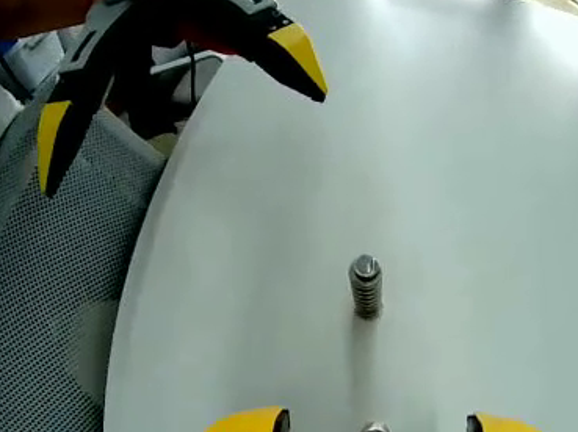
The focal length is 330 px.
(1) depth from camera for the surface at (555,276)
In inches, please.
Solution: Maybe 6.8 inches.
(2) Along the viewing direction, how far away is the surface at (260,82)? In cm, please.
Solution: The camera is 36.6 centimeters from the surface at (260,82).
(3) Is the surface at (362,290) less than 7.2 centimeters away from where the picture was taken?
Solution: no
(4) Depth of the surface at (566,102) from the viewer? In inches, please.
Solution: Around 10.5 inches.
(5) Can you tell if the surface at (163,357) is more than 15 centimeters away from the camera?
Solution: yes
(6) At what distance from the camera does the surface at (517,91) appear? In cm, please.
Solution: Somewhere near 28.6 centimeters.
